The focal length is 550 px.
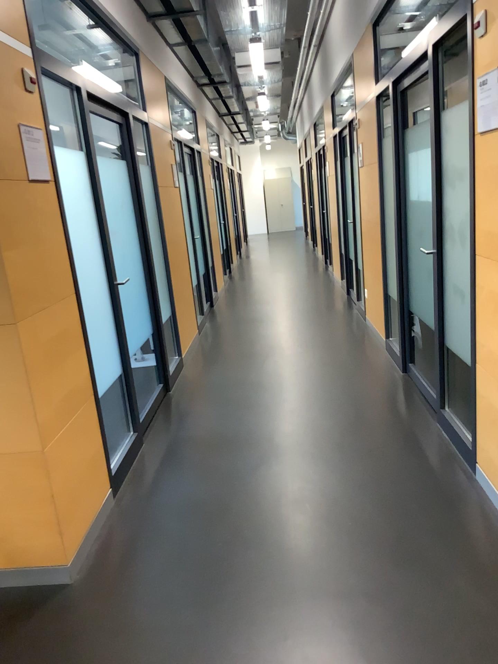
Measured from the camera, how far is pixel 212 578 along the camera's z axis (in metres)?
2.15

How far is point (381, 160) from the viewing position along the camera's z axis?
4340mm

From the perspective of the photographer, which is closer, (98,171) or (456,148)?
(456,148)

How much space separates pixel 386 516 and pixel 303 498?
0.41m

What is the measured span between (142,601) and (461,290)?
6.36 ft

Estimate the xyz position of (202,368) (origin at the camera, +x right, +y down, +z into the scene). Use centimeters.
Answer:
(-41, 33, 471)

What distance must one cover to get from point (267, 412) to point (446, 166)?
1.88 metres

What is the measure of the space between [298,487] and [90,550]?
101cm

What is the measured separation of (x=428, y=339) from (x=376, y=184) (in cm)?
142

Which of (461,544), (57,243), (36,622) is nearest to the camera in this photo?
(36,622)

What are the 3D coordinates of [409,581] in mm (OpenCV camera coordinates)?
(588, 924, 2029)

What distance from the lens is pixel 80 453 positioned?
8.05ft

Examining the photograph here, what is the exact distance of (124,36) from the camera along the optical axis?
13.1 ft

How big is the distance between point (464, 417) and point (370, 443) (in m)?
0.54

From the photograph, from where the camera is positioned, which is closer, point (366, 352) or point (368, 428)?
point (368, 428)

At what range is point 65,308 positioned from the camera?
7.95ft

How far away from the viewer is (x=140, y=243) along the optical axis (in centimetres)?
405

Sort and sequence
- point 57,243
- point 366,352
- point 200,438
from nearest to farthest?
point 57,243 < point 200,438 < point 366,352

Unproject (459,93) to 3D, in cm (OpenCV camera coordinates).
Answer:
(89, -101, 236)

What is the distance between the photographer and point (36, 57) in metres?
2.31

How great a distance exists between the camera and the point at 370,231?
15.7 feet

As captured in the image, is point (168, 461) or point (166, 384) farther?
point (166, 384)

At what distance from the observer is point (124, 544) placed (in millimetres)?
2422
